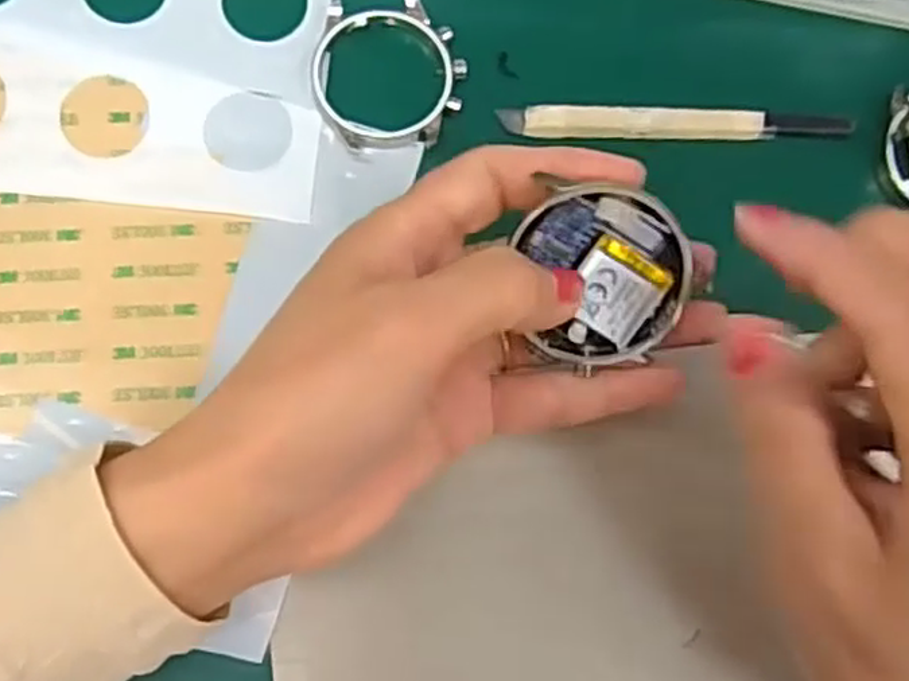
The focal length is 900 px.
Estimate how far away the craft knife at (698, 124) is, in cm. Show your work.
Edges: (499, 122), (854, 126)
Real span parallel to the image plane ≈ 11.6 cm
Span in the image = √((854 − 499)² + (126 − 122)²) = 355 px
Distance from the camera = focal length × real span / span in the image = 900 × 11.6 / 355 = 29.4 cm
